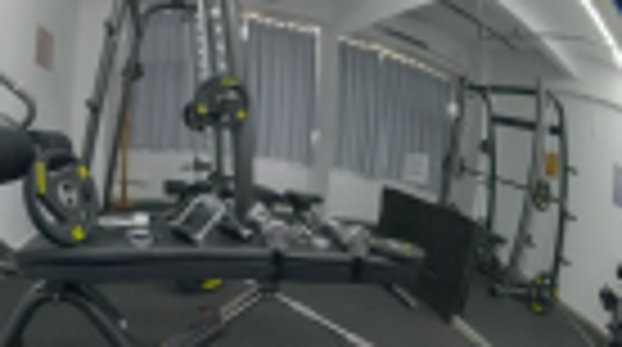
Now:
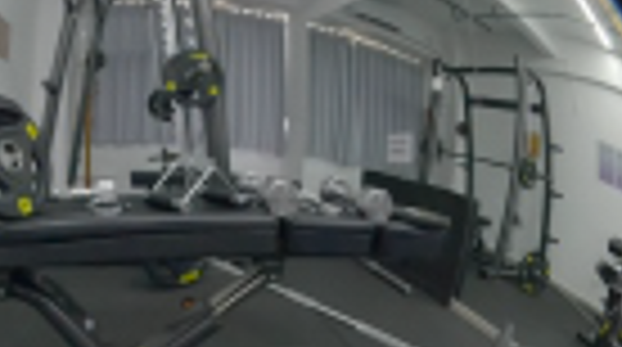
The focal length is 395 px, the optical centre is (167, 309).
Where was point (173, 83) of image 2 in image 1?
[204, 106]
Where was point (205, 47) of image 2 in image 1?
[234, 72]
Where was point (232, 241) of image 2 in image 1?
[234, 268]
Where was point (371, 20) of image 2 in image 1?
[399, 35]
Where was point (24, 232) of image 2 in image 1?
[77, 256]
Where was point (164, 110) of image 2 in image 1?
[197, 123]
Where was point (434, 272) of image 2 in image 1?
[440, 289]
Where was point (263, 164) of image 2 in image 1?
[292, 174]
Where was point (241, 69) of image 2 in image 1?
[273, 81]
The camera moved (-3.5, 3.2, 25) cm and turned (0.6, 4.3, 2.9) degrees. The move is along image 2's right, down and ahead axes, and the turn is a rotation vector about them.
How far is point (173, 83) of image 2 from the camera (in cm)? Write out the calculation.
Same point in image 1: (204, 106)
Lens distortion: too large to triangulate
Depth by eye: about 179.0 cm
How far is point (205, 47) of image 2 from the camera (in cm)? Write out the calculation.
Same point in image 1: (234, 72)
Lens distortion: too large to triangulate
Depth by eye: about 177.6 cm
